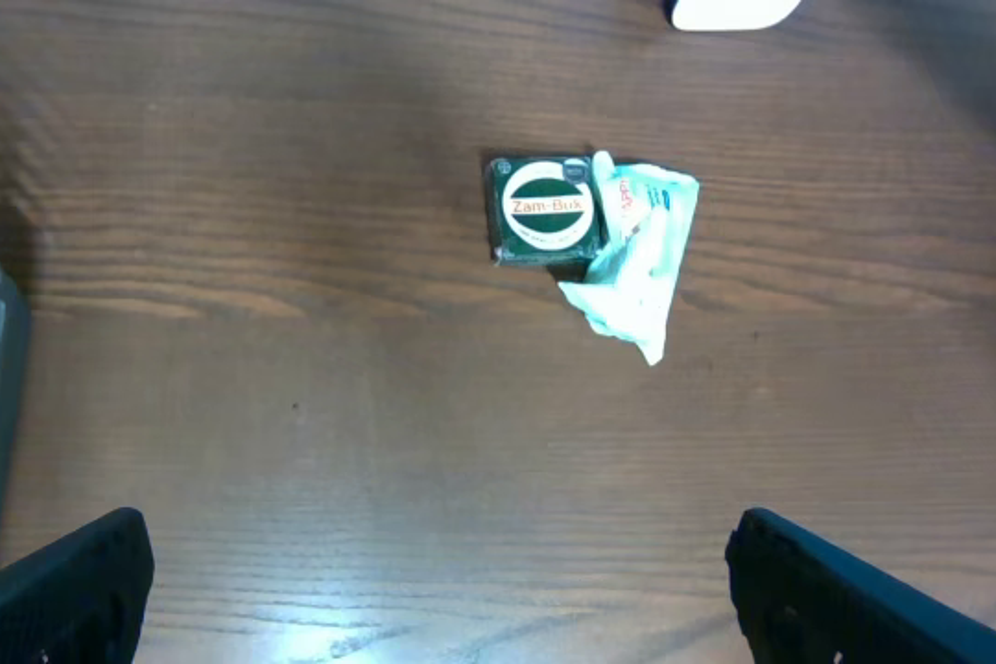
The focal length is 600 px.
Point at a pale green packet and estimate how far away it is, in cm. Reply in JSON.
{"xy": [624, 296], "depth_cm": 34.6}
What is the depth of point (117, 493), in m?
0.337
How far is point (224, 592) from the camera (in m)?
0.334
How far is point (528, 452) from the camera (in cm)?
36.3
